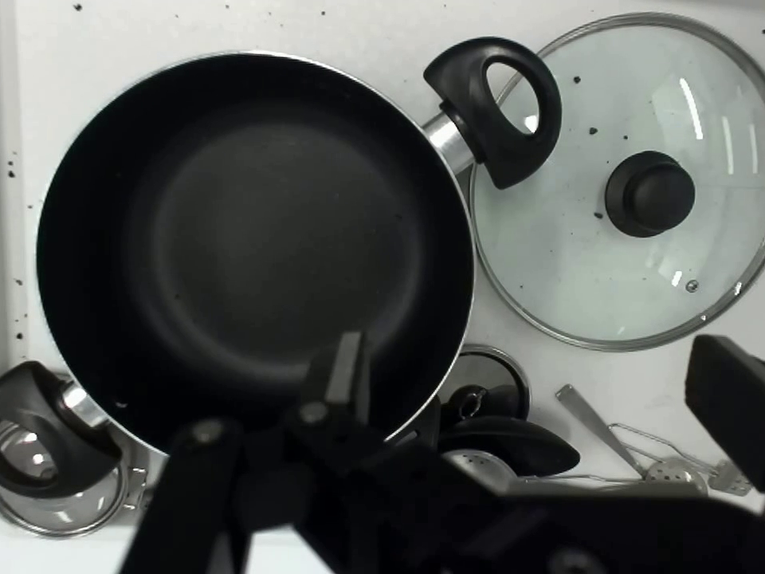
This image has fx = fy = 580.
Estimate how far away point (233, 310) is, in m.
0.448
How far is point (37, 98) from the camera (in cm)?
41.1
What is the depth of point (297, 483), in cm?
11.2
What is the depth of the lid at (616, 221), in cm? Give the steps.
Physical size ≈ 25.6 cm
Opposite edges: (552, 335), (722, 35)
Apparent size = √((722 − 552)² + (335 − 35)²) = 345 px
Distance = focal length × physical size / apparent size = 580 × 25.6 / 345 = 43.0 cm
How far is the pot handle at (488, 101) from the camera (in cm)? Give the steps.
Physical size ≈ 8.3 cm
Opposite edges: (430, 63), (554, 145)
Apparent size = √((554 − 430)² + (145 − 63)²) = 149 px
Distance = focal length × physical size / apparent size = 580 × 8.3 / 149 = 32.3 cm
